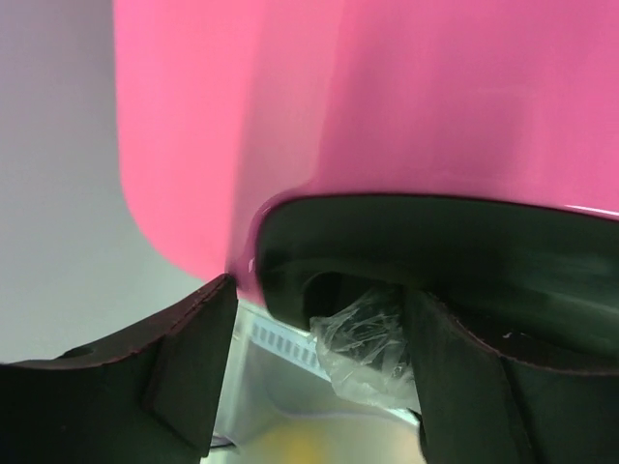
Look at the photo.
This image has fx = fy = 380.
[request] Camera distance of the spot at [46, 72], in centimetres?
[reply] Somewhere near 21.3 cm.
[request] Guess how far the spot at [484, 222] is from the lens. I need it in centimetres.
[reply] Roughly 10.1 cm.
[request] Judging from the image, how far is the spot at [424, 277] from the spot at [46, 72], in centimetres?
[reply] ~23.6 cm
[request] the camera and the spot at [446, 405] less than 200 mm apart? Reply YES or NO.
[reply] YES
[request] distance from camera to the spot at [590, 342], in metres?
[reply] About 0.095 m.
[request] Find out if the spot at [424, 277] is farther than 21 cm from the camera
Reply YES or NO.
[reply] NO
